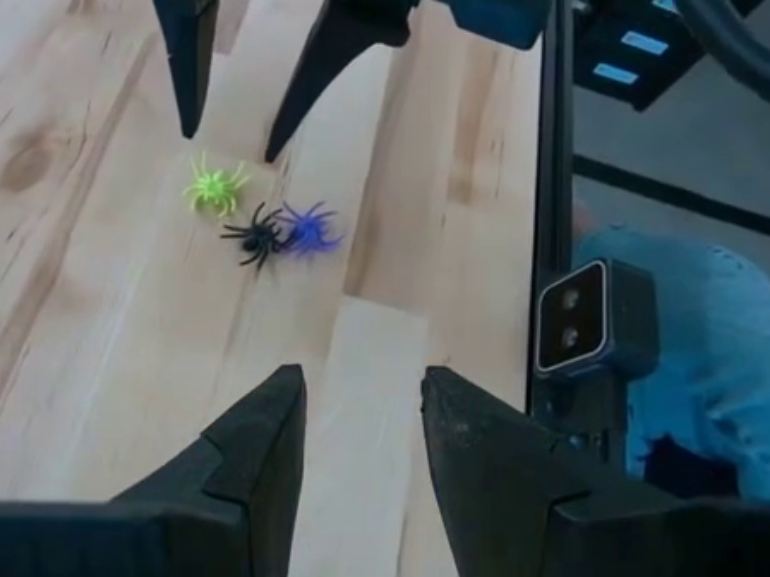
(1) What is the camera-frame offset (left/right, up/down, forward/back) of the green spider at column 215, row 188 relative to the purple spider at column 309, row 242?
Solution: Left by 0.045 m, up by 0.026 m, back by 0.001 m
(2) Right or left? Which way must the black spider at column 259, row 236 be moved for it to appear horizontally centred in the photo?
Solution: Right
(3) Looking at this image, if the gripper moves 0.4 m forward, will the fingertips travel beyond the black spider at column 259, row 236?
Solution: Yes
